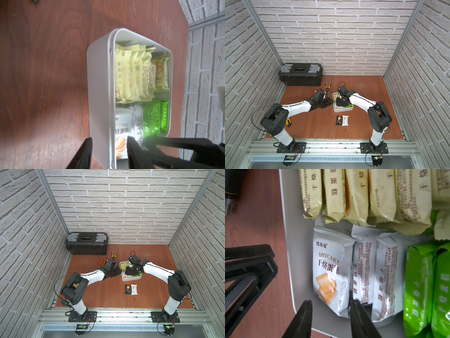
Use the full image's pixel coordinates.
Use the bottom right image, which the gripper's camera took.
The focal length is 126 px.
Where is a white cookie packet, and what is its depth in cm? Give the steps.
Location: (332, 271)
Opposite edges: (328, 306), (334, 230)
Apparent span = √((334 - 328)² + (306 - 230)²) = 76 px
Actual span ≈ 7.4 cm
Depth = focal length · actual span / apparent span = 126 · 7.4 / 76 = 12.3 cm
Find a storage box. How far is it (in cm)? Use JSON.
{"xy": [292, 250], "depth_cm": 12.2}
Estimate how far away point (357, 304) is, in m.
0.086
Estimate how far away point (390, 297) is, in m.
0.104
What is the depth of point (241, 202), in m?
0.206
